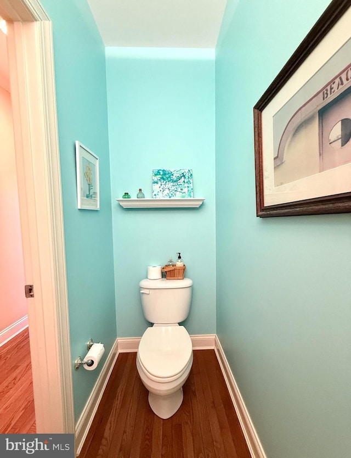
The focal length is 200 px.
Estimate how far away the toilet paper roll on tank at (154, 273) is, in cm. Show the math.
Edge pixels: (147, 272), (161, 272)
Real size: about 12.2 cm
Size in pixels = 161 - 147 = 14 px
Depth = focal length * real size / size in pixels = 200 * 12.2 / 14 = 174.3 cm
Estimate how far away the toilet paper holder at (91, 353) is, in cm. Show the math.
Edge pixels: (94, 342), (75, 370)
Real size: about 17.8 cm
Size in pixels = sqrt((94 - 75)^2 + (370 - 342)^2) = 34 px
Depth = focal length * real size / size in pixels = 200 * 17.8 / 34 = 104.7 cm
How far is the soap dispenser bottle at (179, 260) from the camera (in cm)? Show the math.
Edge pixels: (178, 252), (180, 266)
Real size: about 12.1 cm
Size in pixels = sqrt((180 - 178)^2 + (266 - 252)^2) = 14 px
Depth = focal length * real size / size in pixels = 200 * 12.1 / 14 = 172.9 cm
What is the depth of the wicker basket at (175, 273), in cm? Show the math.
Edge pixels: (162, 270), (185, 269)
Real size: about 19.5 cm
Size in pixels = sqrt((185 - 162)^2 + (270 - 269)^2) = 23 px
Depth = focal length * real size / size in pixels = 200 * 19.5 / 23 = 169.6 cm
